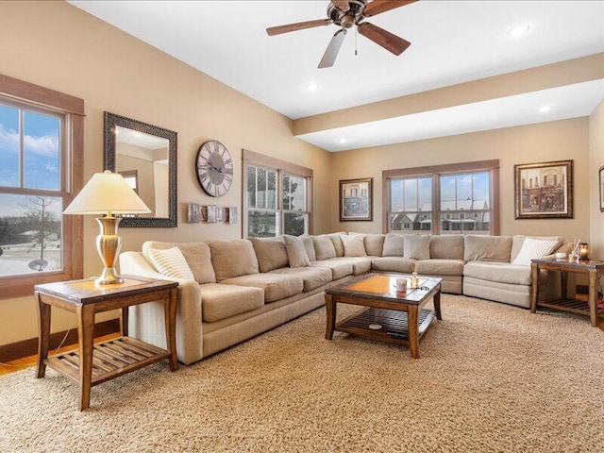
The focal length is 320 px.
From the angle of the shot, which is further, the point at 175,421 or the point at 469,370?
the point at 469,370

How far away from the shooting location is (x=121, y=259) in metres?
2.77

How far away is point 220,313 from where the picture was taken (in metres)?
2.50

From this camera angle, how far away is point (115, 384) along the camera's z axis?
2078 millimetres

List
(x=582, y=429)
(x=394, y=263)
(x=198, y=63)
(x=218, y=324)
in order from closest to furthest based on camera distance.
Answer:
1. (x=582, y=429)
2. (x=218, y=324)
3. (x=198, y=63)
4. (x=394, y=263)

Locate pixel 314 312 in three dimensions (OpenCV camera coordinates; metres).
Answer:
(0.15, 1.01, 3.72)

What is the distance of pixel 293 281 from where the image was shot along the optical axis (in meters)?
3.39

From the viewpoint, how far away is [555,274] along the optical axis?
4062mm

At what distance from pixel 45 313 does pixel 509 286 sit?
4793 mm

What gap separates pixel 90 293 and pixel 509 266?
4.58 m

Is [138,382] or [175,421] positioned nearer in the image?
[175,421]

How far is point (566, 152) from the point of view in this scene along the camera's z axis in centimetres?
490

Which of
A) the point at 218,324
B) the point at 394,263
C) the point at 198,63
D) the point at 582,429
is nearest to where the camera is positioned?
the point at 582,429

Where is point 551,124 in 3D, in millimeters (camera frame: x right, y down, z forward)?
(3927, -1611, 4992)

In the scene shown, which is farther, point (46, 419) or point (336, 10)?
point (336, 10)

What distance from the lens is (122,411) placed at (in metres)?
1.78

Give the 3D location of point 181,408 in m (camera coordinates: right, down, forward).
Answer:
(-0.68, 1.03, 1.80)

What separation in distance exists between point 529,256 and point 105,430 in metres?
4.97

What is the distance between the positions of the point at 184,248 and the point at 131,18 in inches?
87.6

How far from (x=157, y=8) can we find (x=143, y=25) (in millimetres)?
345

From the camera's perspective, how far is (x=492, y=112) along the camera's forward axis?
4629 mm

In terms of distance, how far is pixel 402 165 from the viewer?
6293mm

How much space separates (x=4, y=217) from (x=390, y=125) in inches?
193
